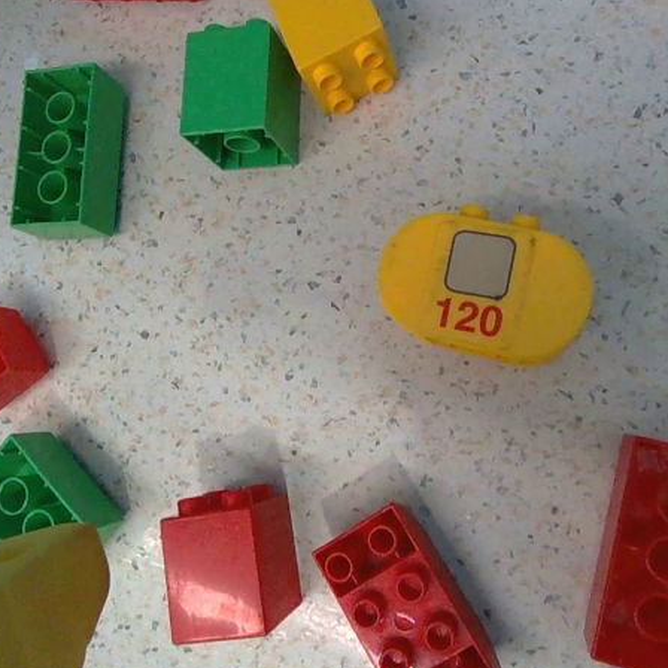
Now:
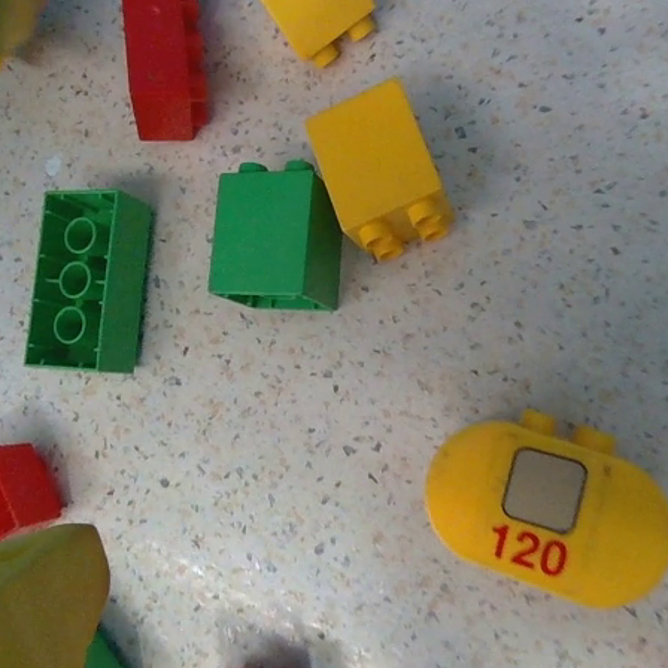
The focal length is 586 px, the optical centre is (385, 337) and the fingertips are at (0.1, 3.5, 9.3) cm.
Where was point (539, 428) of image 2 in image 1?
[474, 215]
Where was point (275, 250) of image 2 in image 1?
[238, 91]
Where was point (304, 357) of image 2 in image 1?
[270, 208]
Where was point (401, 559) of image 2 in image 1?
[363, 375]
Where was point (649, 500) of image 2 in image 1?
[570, 262]
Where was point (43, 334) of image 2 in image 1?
[28, 199]
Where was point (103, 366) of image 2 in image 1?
[85, 220]
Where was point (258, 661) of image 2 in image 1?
[237, 483]
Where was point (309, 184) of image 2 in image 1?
[266, 35]
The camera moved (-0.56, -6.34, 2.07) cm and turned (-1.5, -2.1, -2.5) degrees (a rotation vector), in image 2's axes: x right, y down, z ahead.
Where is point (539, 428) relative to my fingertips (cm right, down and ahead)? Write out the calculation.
Same point in image 1: (474, 215)
Lens distortion: small
Corrected for the turn = (474, 215) rotated by (1.5, 2.1, 2.5) degrees = (502, 203)
Parallax in y = 203 - 428 = -225 px
Pixels from centre = 203 - 337 = -134 px
Depth = (focal length · move down - pixels from centre · move ahead) / parallax = (586 · (-6.34) - (-134) · 2.07) / (-225) = (-3715.24 - (-277.38)) / (-225) = -3437.86 / (-225) = 15.3 cm
Right of the camera = (x - centre x) · depth / focal length = (539 - 385) · 15.3 / 586 = 4.0 cm
Down from the camera = (y - centre y) · depth / focal length = (428 - 337) · 15.3 / 586 = 2.4 cm
Offset = (right, down, depth) - fingertips = (4.0, 2.4, 15.3) - (0.1, 3.5, 9.3) = (3.9, -1.1, 6.0) cm
Between the fingers? no
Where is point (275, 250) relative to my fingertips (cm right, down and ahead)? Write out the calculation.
Same point in image 1: (238, 91)
Lens distortion: small
Corrected for the turn = (238, 91) rotated by (1.5, 2.1, 2.5) degrees = (270, 69)
Parallax in y = 69 - 250 = -181 px
Pixels from centre = 69 - 337 = -268 px
Depth = (focal length · move down - pixels from centre · move ahead) / parallax = (586 · (-6.34) - (-268) · 2.07) / (-181) = (-3715.24 - (-554.76)) / (-181) = -3160.48 / (-181) = 17.5 cm
Right of the camera = (x - centre x) · depth / focal length = (275 - 385) · 17.5 / 586 = -3.3 cm
Down from the camera = (y - centre y) · depth / focal length = (250 - 337) · 17.5 / 586 = -2.6 cm
Offset = (right, down, depth) - fingertips = (-3.3, -2.6, 17.5) - (0.1, 3.5, 9.3) = (-3.4, -6.1, 8.2) cm
Between the fingers? no
